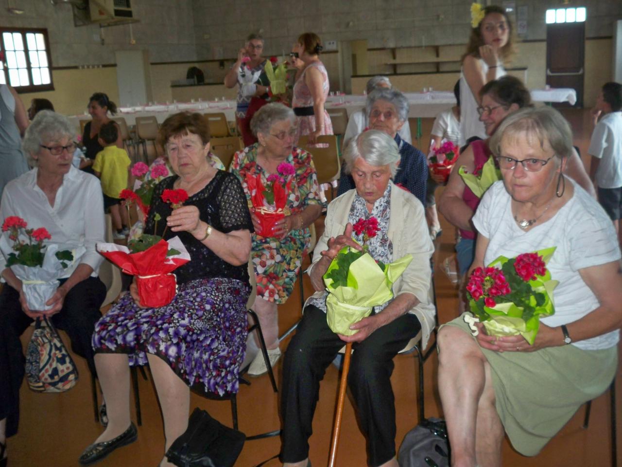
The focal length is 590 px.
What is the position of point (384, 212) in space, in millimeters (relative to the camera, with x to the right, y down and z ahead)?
(308, -87, 2471)

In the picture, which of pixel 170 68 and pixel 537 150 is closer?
pixel 537 150

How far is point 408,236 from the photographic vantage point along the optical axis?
238cm

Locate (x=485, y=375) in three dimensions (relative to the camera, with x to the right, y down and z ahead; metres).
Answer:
(0.58, 0.47, 1.94)

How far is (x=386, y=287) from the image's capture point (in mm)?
1991

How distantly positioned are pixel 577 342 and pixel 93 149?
17.9ft

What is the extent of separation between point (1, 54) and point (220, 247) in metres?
12.4

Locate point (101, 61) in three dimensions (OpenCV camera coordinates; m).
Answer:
(-5.67, -4.67, 15.88)

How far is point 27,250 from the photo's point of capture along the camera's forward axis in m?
2.54

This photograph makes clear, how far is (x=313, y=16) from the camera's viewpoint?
17.6m

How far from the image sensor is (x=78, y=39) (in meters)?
15.2

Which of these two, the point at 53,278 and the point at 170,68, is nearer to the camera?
the point at 53,278

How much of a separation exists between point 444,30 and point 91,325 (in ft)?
52.0

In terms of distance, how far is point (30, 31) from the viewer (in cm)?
1383

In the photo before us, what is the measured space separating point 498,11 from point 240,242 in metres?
2.25

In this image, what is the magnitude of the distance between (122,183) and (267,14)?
13856 millimetres

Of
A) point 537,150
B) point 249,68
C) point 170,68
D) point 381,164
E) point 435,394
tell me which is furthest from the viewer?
point 170,68

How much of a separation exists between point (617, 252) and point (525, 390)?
53cm

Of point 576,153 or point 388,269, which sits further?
point 576,153

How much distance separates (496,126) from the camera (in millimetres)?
2658

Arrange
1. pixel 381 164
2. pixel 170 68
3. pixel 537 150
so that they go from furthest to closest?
pixel 170 68
pixel 381 164
pixel 537 150

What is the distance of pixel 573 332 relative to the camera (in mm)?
1865

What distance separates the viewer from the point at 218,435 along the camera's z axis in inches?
86.2
